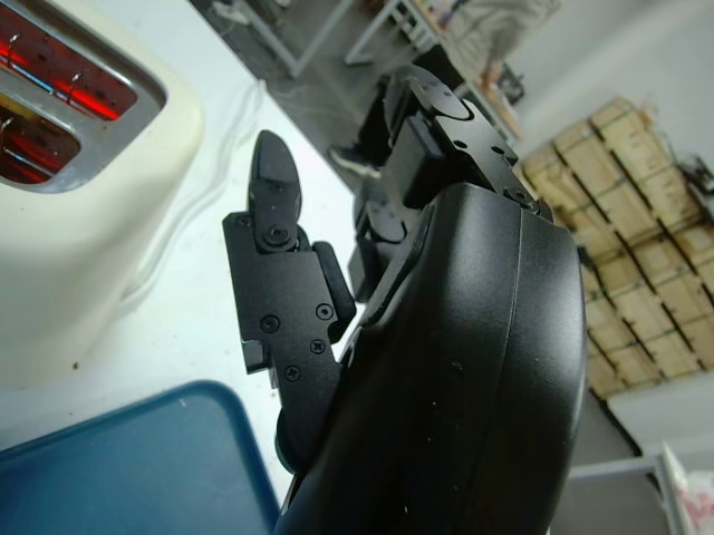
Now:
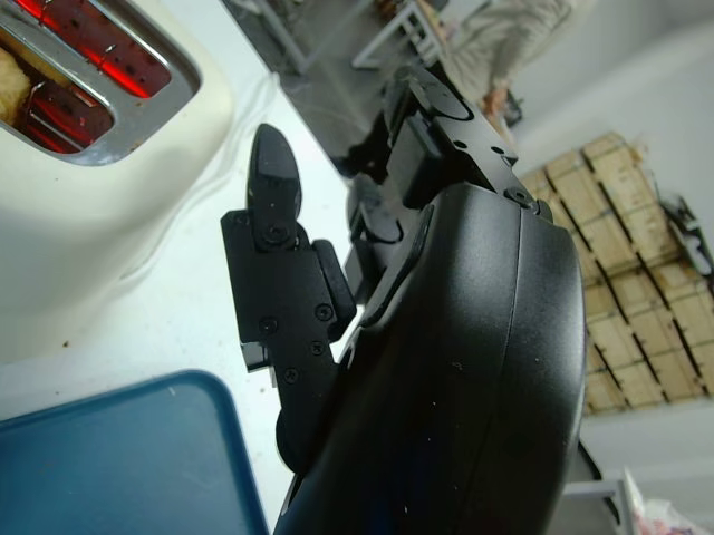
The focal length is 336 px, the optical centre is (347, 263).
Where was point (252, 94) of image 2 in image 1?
[241, 103]
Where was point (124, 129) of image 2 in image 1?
[90, 154]
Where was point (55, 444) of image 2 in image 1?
[72, 462]
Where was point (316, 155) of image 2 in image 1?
[311, 157]
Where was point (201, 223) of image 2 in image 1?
[199, 236]
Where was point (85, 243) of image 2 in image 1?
[59, 268]
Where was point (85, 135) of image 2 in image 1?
[59, 163]
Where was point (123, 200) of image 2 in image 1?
[91, 222]
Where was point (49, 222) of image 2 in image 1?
[19, 251]
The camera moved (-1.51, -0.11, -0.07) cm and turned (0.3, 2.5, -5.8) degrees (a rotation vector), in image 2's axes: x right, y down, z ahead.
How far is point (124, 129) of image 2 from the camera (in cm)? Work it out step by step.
Match in image 1: (90, 154)
Lens distortion: small
Corrected for the turn = (90, 154) rotated by (-0.3, -2.5, 5.8) degrees = (79, 125)
Shift in x = 79 - 124 = -45 px
Pixels from centre = 79 - 347 = -268 px
Depth = (focal length * move right - pixels from centre * move ahead) / shift = (336 * (-1.51) - (-268) * (-0.07)) / (-45) = (-507.36 - 18.76) / (-45) = -526.12 / (-45) = 11.7 cm
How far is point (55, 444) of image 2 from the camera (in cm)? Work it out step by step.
Match in image 1: (72, 462)
Lens distortion: too large to triangulate
Estimated depth ~ 18.5 cm
